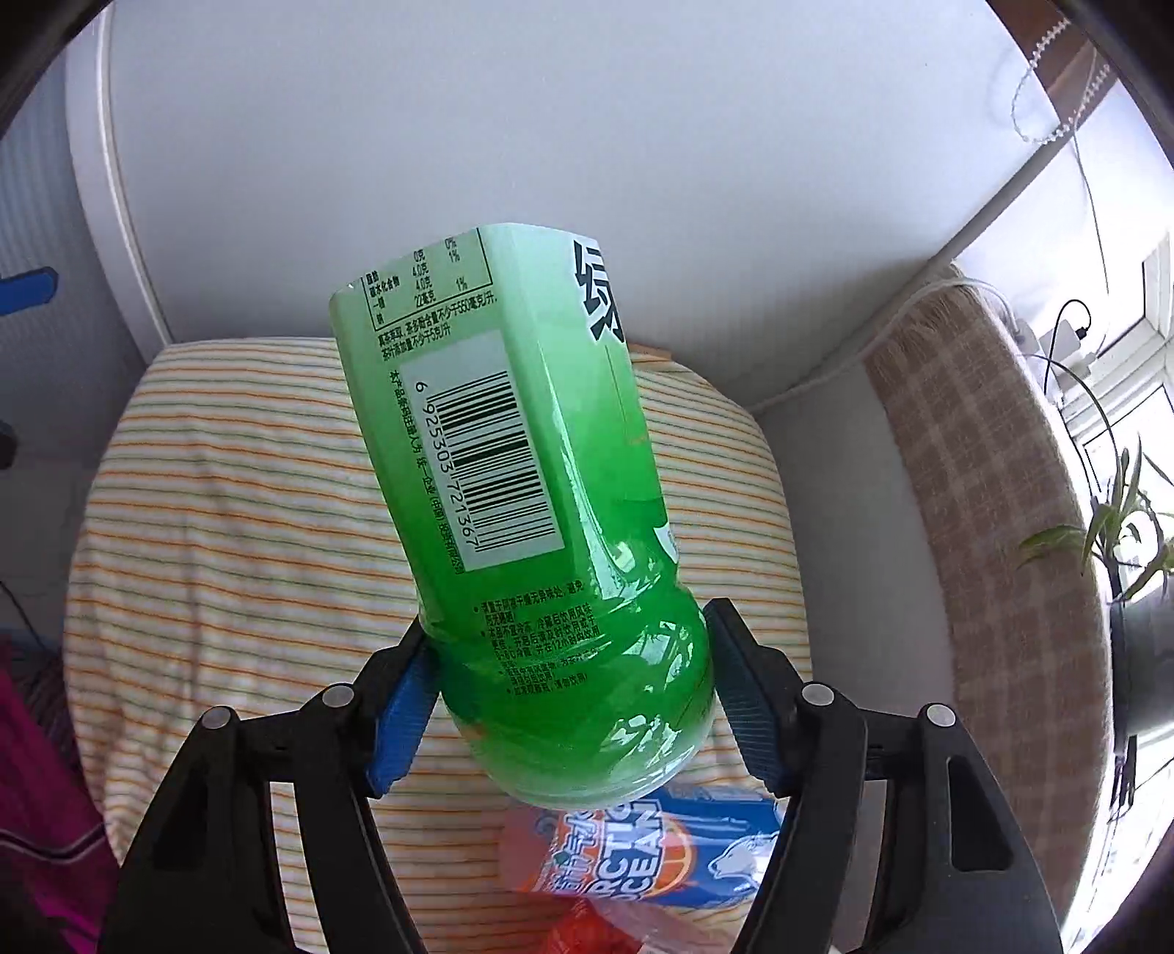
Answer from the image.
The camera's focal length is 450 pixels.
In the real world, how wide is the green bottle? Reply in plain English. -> It measures about 0.054 meters.
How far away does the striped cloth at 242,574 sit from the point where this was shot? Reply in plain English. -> Roughly 0.164 meters.
